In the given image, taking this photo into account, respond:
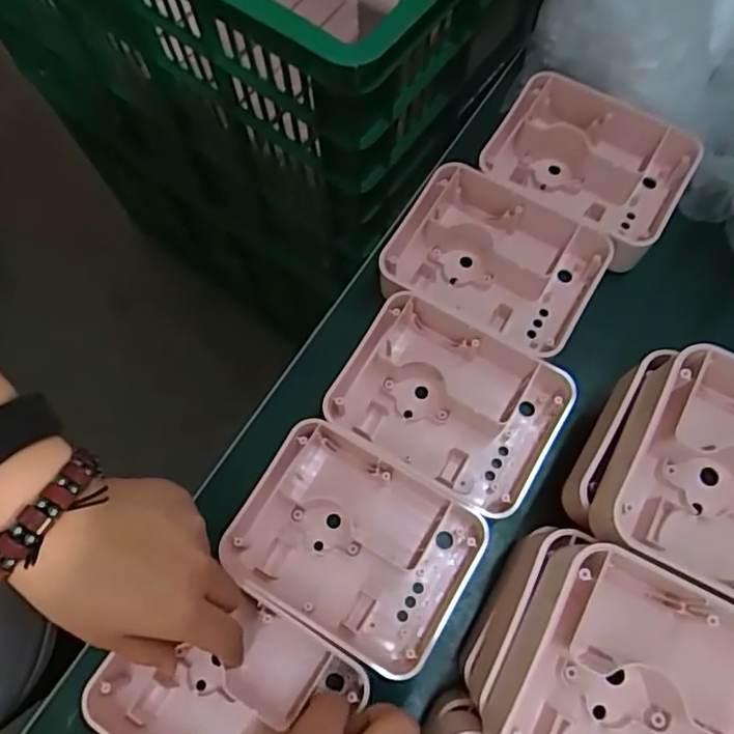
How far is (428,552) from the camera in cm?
37.9

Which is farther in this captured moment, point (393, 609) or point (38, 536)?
point (393, 609)

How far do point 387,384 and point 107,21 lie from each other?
46.6 cm

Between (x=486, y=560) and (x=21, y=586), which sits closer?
(x=21, y=586)

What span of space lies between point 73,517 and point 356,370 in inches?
7.73

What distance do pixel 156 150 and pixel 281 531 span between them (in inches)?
24.03

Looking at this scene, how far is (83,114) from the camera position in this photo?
87.9 centimetres

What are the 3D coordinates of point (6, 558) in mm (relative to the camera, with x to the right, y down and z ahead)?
(-150, 80, 264)

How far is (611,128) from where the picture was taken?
450mm

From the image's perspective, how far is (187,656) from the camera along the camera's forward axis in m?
0.37

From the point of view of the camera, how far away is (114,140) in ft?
2.87

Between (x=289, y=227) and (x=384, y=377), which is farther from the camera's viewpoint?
(x=289, y=227)

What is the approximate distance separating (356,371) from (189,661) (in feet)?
0.65

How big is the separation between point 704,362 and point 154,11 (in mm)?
506

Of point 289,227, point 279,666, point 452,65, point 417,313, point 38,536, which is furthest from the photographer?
point 289,227

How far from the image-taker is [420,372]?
41.1 centimetres

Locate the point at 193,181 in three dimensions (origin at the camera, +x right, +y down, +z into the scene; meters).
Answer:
(-0.224, -0.239, 0.818)

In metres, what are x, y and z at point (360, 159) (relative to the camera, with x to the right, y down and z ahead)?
(-0.006, -0.186, 0.566)

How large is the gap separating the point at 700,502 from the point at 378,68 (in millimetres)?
334

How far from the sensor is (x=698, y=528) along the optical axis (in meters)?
0.30

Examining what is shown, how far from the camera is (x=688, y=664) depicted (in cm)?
27.9

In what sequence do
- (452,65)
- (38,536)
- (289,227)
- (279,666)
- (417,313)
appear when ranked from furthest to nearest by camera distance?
(289,227) → (452,65) → (417,313) → (279,666) → (38,536)

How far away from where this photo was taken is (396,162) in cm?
58.3
